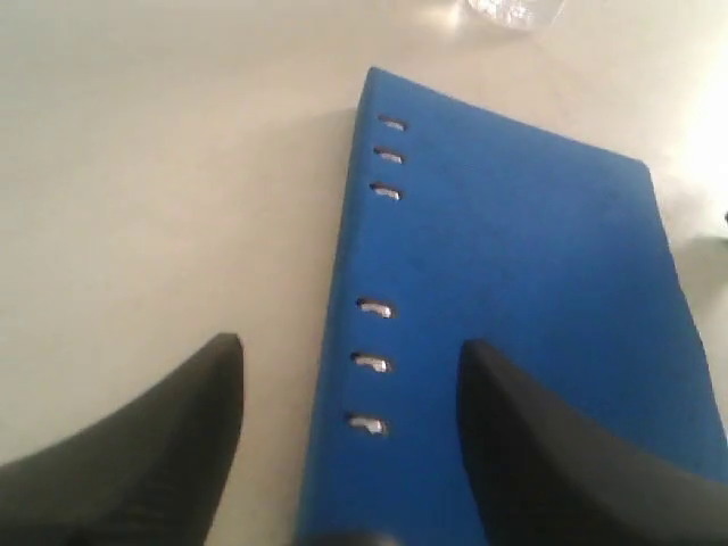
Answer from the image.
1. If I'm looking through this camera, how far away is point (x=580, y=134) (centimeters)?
29 cm
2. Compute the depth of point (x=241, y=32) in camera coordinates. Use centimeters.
28 cm
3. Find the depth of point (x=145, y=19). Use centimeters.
27 cm
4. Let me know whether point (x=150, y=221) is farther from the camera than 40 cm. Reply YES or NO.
NO
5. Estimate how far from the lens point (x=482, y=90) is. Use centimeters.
30 cm
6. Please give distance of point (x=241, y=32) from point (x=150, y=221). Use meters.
0.12 m
